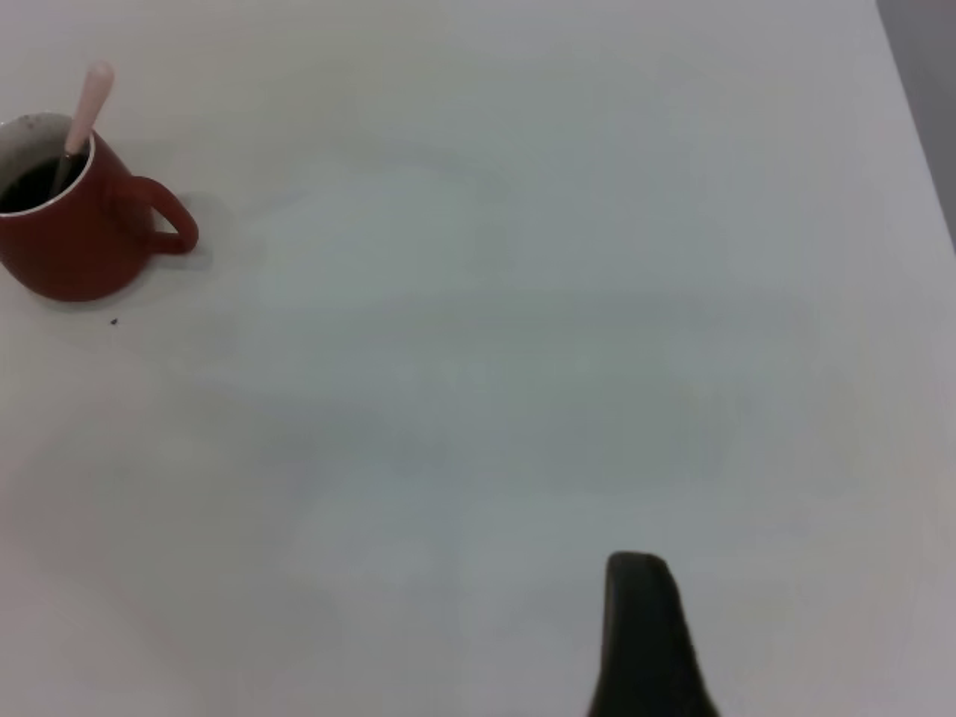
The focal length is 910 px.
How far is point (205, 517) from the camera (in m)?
0.50
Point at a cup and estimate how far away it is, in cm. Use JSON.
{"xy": [66, 239], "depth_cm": 52.6}
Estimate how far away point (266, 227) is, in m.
0.60
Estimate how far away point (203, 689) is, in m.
0.46
